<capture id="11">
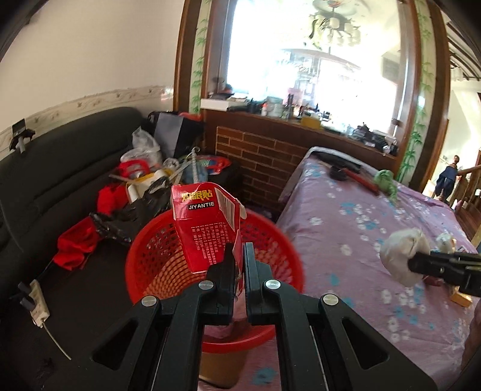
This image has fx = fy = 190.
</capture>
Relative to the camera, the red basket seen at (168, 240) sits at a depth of 24.9 cm.
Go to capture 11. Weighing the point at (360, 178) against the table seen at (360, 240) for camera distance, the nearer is the table seen at (360, 240).
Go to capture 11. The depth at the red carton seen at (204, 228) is 10.8 cm.
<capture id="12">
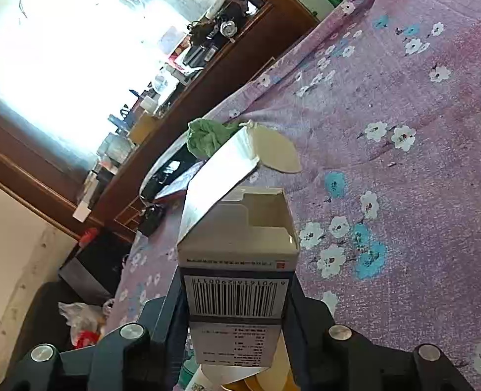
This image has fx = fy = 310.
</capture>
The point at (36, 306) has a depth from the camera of 118.8 cm.
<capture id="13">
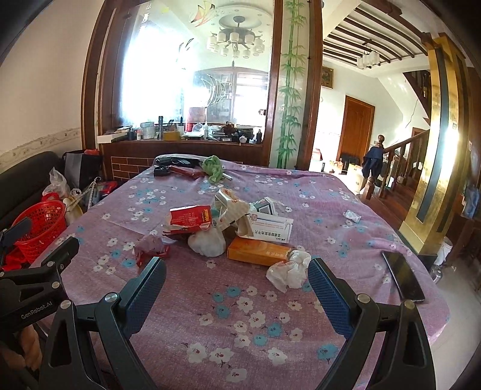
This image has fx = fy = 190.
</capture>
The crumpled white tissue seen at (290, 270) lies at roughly 24.7 cm from the camera.
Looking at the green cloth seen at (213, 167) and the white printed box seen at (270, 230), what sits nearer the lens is the white printed box.
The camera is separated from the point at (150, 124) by 104.1 cm.
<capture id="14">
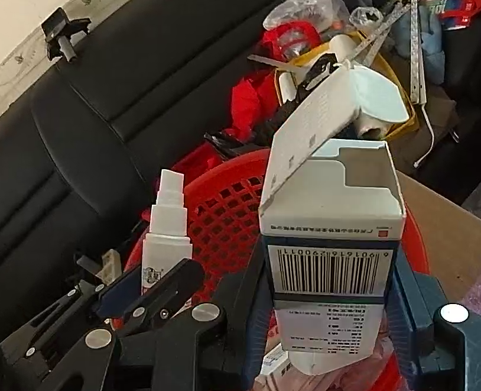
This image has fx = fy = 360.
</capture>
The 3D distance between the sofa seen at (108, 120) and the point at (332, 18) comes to 66.2 cm.
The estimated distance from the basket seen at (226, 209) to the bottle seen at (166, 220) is 9.0 cm.
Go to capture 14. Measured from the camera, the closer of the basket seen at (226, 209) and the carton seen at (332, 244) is the carton.
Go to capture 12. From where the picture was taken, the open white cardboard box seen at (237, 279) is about 8.8 cm away.
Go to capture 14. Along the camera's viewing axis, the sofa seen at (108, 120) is 95.4 cm out.
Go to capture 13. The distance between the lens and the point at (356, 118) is 363.1 cm.
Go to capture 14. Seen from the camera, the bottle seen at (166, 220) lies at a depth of 20.7 cm.
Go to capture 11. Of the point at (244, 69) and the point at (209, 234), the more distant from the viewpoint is the point at (244, 69).
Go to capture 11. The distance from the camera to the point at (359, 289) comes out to 20.9 cm.
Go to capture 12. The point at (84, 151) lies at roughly 129.6 cm from the camera.
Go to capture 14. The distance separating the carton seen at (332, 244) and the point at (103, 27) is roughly 108.9 cm.
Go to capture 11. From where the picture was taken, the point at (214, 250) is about 11.1 cm away.
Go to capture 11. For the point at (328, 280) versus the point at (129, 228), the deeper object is the point at (129, 228).
